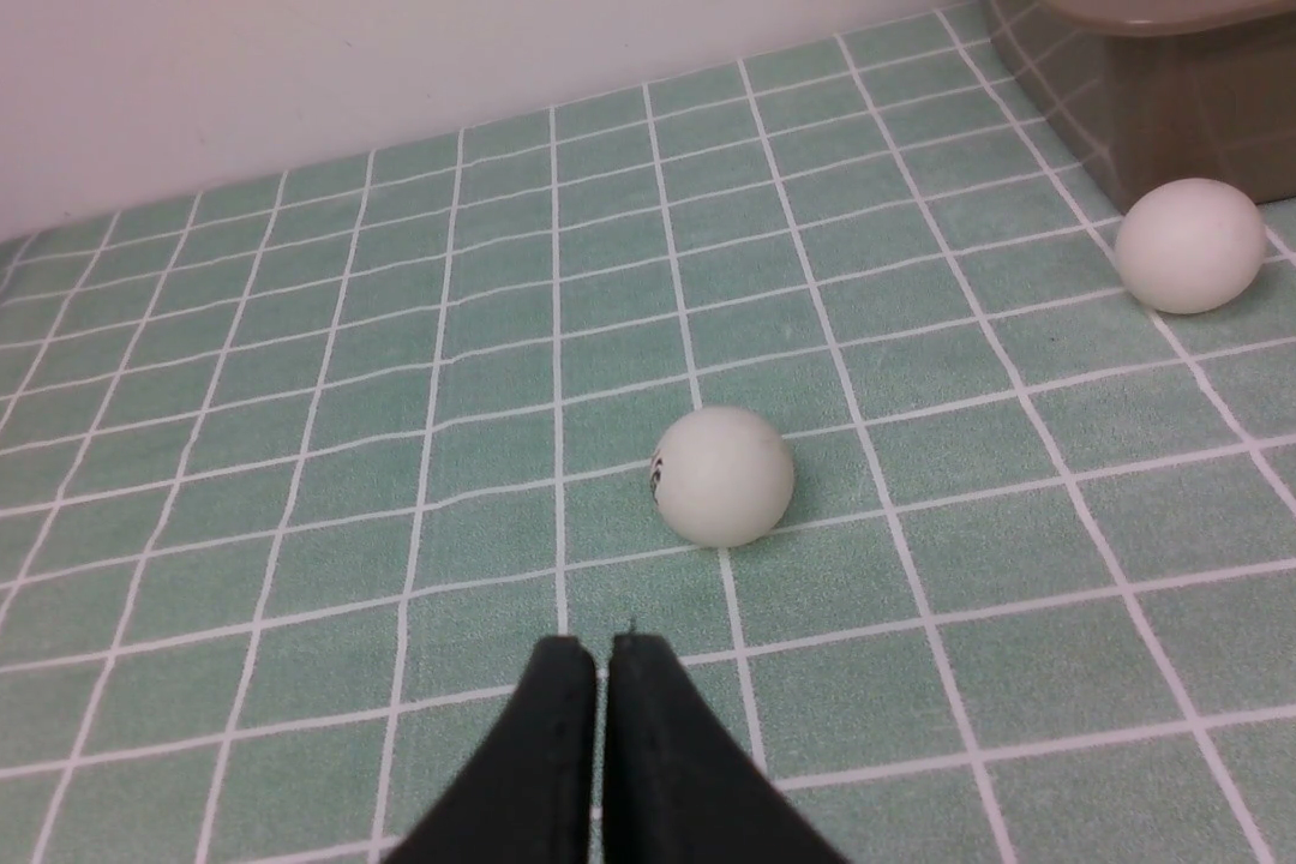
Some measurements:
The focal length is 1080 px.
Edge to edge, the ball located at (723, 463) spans 0.040 m.
